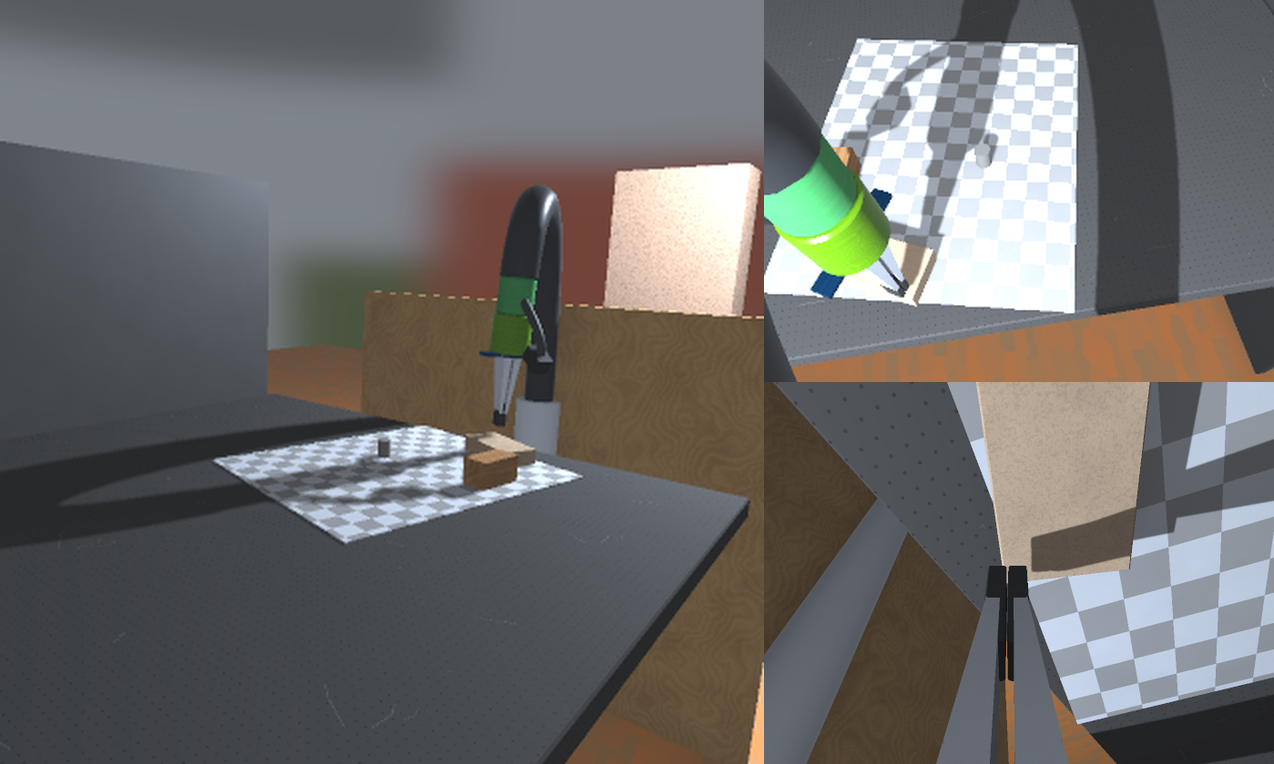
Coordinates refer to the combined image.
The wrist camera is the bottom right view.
Need to know if the spot at (1244, 567) is further from the camera than the box at (1065, 454).
(a) No
(b) Yes
b

For the log: distance between the spot at (1244, 567) and the box at (1065, 454)?
(a) 13.2 centimeters
(b) 9.0 centimeters
a

hey which is further back, the spot at (1197, 563) or the spot at (1252, 663)
(a) the spot at (1197, 563)
(b) the spot at (1252, 663)
b

When you look at this photo, can you tell me which of the two, the spot at (825, 541) or the spot at (976, 557), is positioned farther away from the camera that took it?
(a) the spot at (825, 541)
(b) the spot at (976, 557)
a

Give the depth of the spot at (1213, 531) relative to the camera.
(a) 31.4 centimeters
(b) 17.0 centimeters
b

